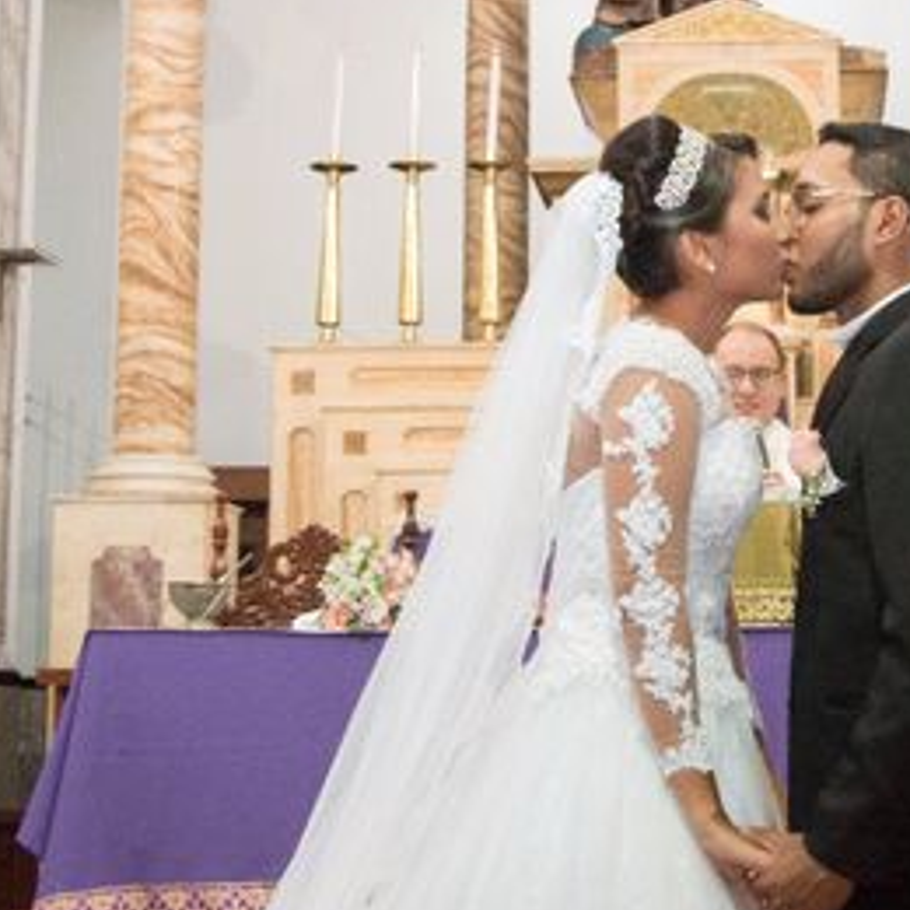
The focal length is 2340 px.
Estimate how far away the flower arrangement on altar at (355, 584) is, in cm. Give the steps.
Edges: (291, 628), (418, 549)
True span ~ 36.4 cm
Apparent span = sqrt((418 - 291)**2 + (628 - 549)**2) = 150 px
Distance from the camera = focal length * true span / apparent span = 2340 * 36.4 / 150 = 567.8 cm
